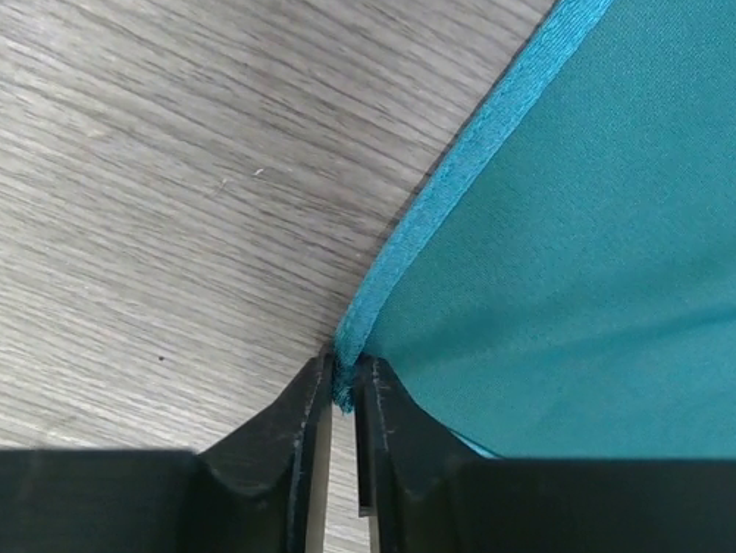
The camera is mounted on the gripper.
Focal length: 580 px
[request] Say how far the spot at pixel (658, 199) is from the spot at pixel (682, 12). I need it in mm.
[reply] about 39 millimeters
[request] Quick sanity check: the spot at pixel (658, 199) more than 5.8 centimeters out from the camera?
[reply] yes
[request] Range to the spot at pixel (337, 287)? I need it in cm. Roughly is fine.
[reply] about 14 centimeters
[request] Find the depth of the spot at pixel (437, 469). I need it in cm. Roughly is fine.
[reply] about 8 centimeters
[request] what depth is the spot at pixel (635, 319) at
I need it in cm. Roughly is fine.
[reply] about 15 centimeters
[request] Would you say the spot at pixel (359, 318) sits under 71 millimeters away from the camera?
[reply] no
